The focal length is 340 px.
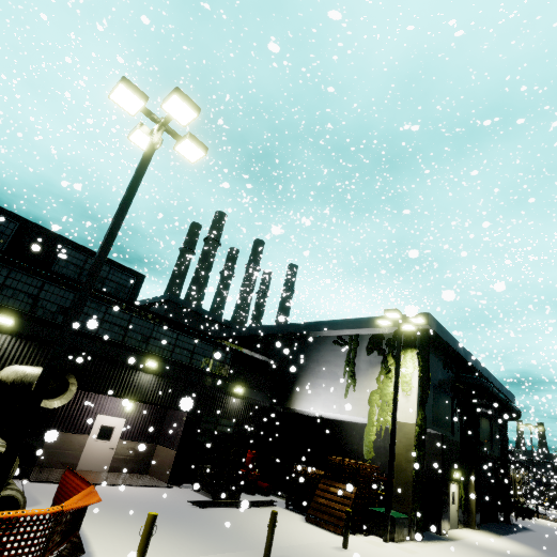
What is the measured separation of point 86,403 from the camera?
1388 centimetres

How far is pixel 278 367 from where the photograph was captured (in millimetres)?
24404

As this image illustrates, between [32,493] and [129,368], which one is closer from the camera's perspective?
[32,493]

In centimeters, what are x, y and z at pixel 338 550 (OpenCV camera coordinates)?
(207, 936, 1130)

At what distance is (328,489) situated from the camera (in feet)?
50.9

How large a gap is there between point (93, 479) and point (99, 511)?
14.8ft

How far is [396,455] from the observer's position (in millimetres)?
16457

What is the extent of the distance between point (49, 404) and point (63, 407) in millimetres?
7722

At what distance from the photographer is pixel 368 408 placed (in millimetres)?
19023

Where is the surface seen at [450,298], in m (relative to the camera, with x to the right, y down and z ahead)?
(2.31, 0.30, 4.48)

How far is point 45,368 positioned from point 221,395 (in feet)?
48.2

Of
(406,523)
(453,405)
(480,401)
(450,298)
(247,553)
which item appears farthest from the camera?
(480,401)

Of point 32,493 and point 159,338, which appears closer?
point 32,493

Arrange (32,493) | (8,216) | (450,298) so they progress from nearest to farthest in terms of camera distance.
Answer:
(450,298) < (32,493) < (8,216)

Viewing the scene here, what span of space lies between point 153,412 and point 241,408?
5020mm

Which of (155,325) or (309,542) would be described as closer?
(309,542)

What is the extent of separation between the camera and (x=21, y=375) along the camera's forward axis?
35.1 feet

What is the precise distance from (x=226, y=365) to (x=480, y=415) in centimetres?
2127

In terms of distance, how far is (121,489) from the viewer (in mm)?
10401

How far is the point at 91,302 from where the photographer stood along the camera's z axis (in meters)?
15.9

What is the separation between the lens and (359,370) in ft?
67.1

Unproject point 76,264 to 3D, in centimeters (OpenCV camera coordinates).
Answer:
(-1060, -62, 1845)

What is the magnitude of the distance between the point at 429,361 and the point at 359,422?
25.0ft
